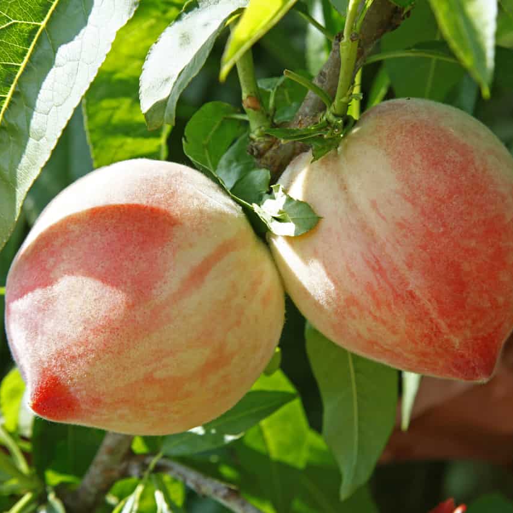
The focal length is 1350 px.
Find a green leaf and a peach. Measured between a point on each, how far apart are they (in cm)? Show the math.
Green leaf: pixel (352, 406), depth ≈ 38.7 cm
Peach: pixel (413, 240), depth ≈ 30.8 cm
Offset in the image plane ≈ 4.8 cm
Depth offset = 38.7 - 30.8 = 7.9 cm
Total distance = √(offset in the image plane² + depth offset²) = √(4.8² + 7.9²) = 9.2 cm
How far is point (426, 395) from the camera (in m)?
0.49
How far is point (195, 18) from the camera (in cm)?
31.8
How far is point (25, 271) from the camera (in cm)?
31.7
